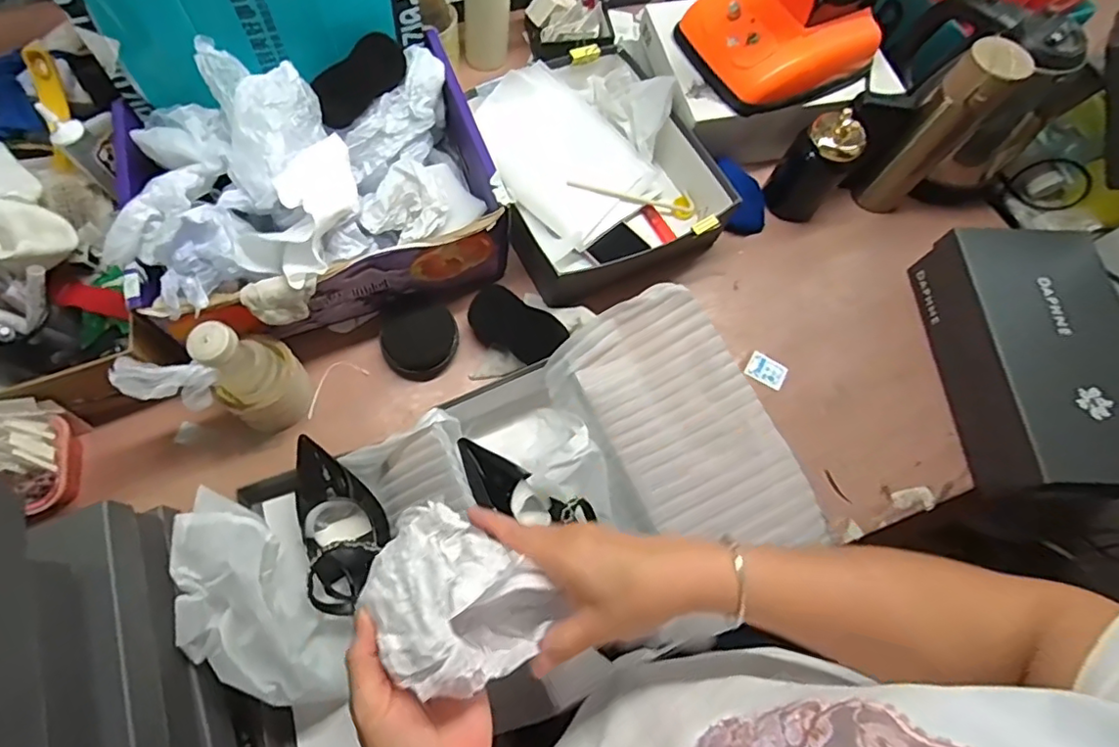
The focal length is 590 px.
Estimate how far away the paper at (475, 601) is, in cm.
36.8
